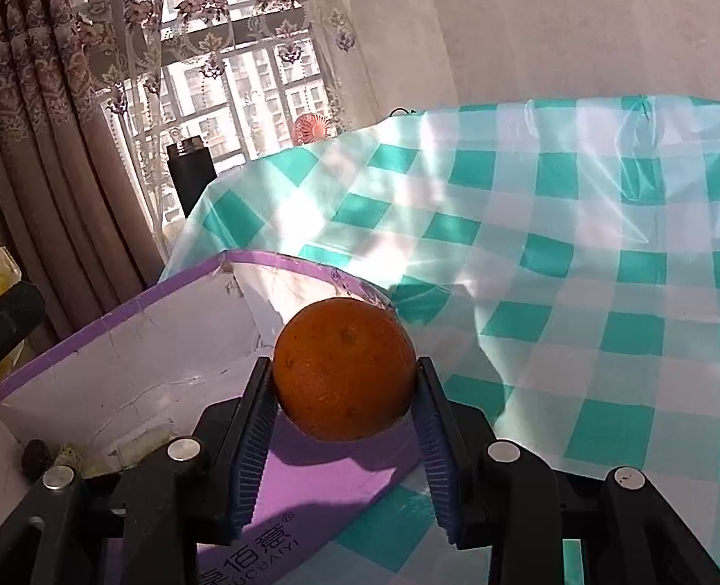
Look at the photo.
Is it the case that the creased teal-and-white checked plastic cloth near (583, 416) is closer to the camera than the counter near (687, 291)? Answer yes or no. Yes.
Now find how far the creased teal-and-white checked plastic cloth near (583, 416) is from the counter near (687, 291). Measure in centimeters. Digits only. 19.8
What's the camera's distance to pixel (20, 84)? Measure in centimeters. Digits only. 58.0
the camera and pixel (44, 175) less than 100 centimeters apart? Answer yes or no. Yes.
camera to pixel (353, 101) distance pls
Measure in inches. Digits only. 49.3
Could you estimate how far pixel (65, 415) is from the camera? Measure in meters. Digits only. 0.337
